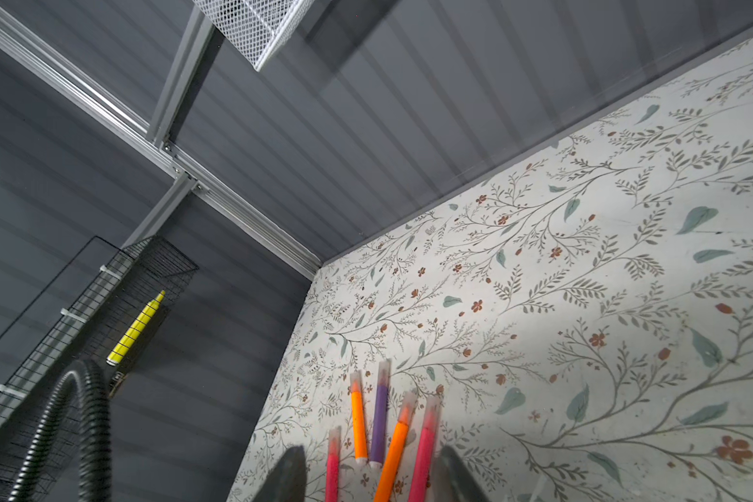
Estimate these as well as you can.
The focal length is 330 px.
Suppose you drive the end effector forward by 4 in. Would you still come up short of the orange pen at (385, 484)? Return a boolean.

true

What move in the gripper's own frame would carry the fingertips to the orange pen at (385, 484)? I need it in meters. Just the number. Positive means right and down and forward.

[0.020, 0.272, 0.169]

